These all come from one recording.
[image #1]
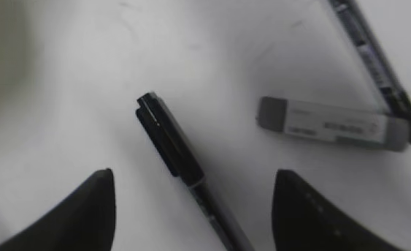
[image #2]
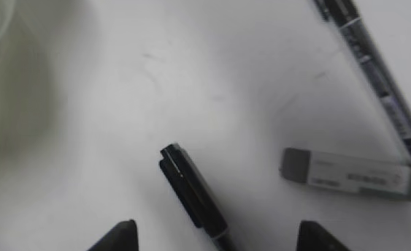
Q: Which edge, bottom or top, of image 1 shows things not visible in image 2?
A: Bottom.
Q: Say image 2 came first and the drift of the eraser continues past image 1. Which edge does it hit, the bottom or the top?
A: The top.
